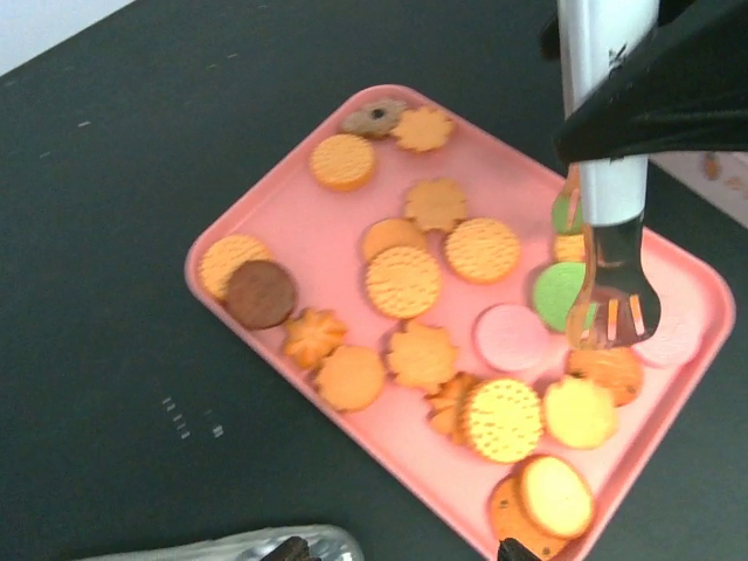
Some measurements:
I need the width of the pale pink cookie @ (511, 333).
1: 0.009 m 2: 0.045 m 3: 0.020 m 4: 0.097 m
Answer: 2
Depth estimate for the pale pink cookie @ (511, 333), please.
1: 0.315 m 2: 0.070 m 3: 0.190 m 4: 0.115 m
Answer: 1
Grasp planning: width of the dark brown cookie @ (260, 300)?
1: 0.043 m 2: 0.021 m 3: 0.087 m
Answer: 1
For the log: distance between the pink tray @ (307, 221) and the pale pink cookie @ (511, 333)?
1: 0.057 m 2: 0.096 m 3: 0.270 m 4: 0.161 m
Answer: 4
